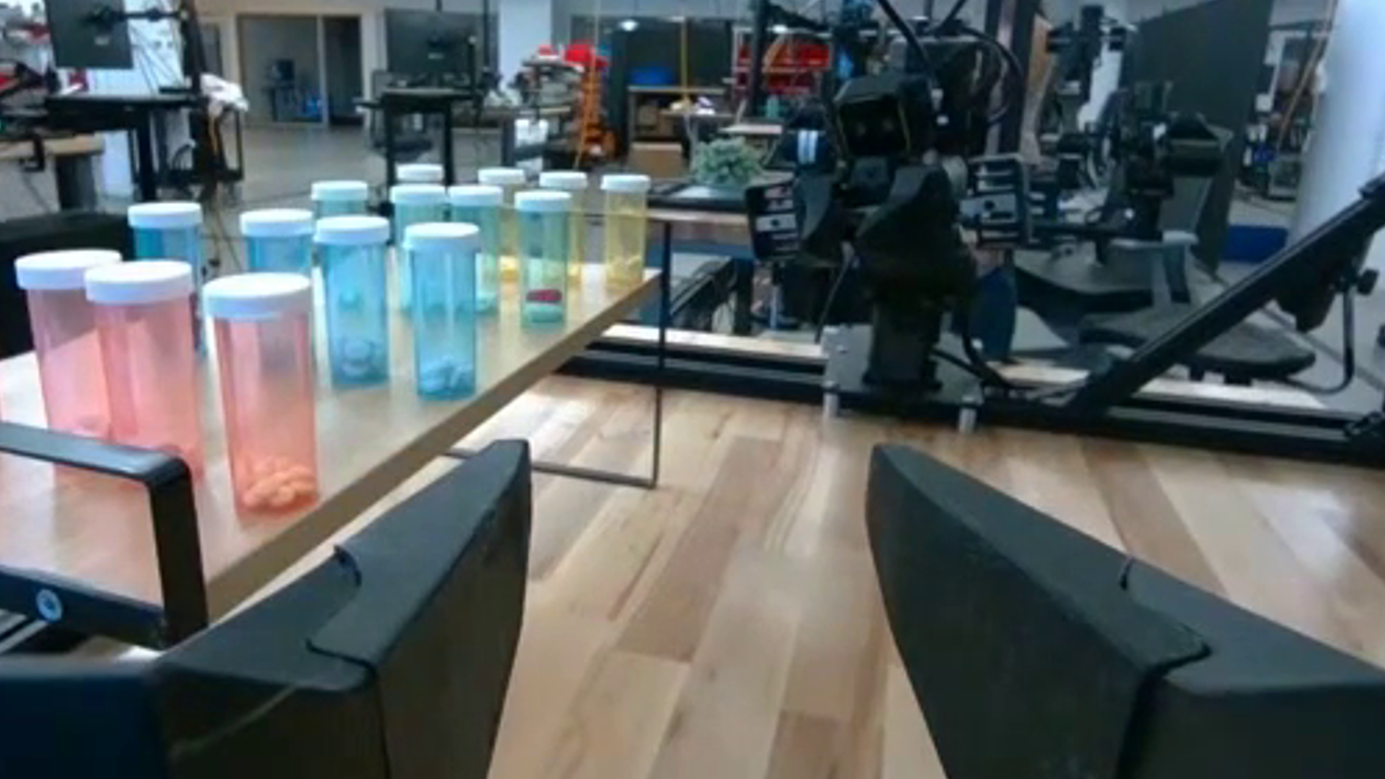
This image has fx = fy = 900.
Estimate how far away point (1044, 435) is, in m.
0.701
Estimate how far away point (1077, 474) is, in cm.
63.1
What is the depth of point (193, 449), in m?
0.254
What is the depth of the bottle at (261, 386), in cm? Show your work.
Actual span ≈ 6.3 cm
Edge pixels: (256, 273), (268, 506)
Span in the image = √((268 − 256)² + (506 − 273)²) = 233 px
Distance = focal length × actual span / span in the image = 900 × 6.3 / 233 = 24.3 cm
